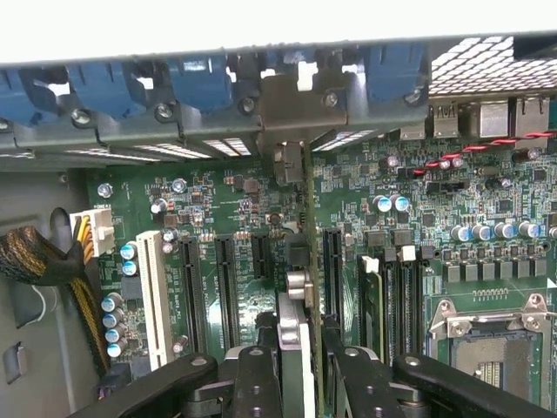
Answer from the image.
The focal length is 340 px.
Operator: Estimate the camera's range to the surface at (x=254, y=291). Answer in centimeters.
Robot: 19.9
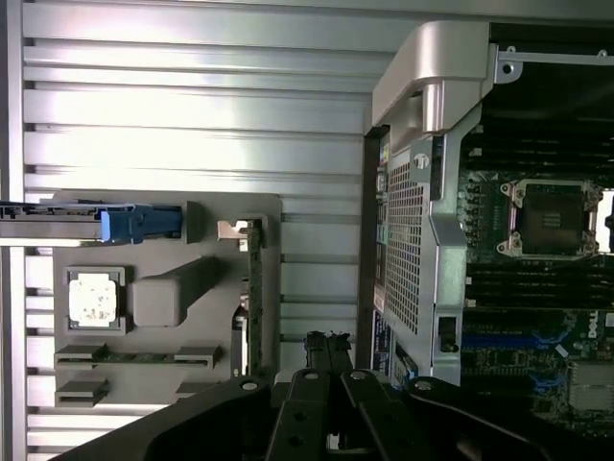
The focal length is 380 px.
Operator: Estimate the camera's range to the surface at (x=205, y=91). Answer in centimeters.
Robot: 36.2
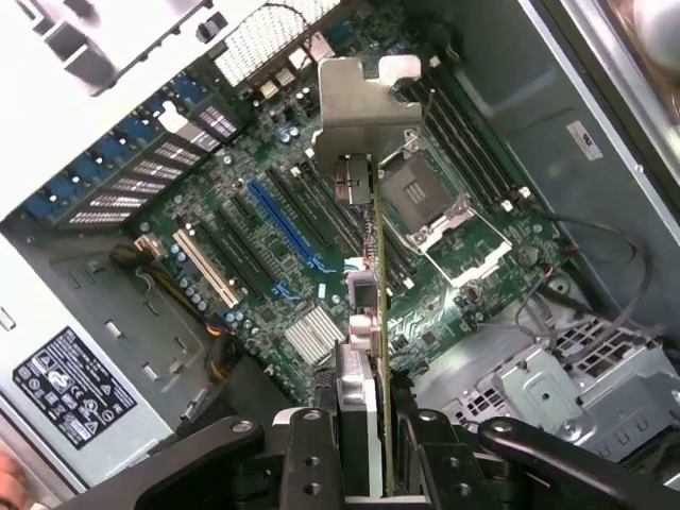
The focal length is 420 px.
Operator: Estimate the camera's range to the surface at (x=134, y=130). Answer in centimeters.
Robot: 26.5
